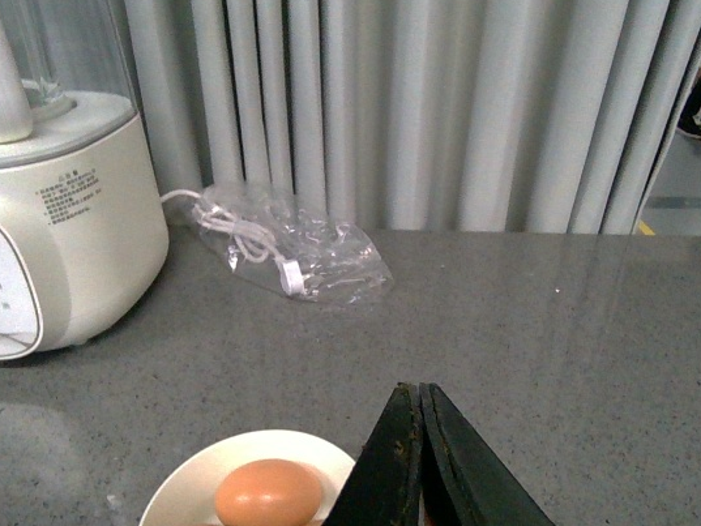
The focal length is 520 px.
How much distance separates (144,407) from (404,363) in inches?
7.91

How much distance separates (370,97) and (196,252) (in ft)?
0.848

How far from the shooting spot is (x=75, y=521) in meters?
0.301

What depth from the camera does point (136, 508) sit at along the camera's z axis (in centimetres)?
30.8

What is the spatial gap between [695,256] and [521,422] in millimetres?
365

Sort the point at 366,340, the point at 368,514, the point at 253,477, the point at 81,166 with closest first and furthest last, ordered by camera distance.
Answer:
1. the point at 368,514
2. the point at 253,477
3. the point at 81,166
4. the point at 366,340

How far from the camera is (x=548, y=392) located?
393mm

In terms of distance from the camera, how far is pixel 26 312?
14.49 inches

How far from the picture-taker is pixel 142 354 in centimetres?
43.0

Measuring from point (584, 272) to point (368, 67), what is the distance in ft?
1.050

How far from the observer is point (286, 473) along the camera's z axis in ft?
0.924

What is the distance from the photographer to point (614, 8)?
49.4 cm

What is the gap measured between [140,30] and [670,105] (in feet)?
1.799

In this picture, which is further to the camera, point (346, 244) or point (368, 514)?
point (346, 244)

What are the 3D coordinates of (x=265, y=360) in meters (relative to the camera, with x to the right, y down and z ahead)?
(-0.069, 0.080, 0.425)

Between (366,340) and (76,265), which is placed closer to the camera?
(76,265)

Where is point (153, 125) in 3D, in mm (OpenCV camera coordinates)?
(-213, -148, 570)

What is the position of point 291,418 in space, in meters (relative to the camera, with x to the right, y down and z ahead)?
(-0.042, 0.112, 0.370)

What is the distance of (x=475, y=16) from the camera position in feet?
1.793

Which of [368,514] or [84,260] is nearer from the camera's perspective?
[368,514]

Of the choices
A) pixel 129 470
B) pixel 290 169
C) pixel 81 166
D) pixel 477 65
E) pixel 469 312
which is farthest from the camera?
pixel 290 169

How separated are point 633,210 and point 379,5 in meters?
0.383

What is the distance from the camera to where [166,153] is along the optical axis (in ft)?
1.930
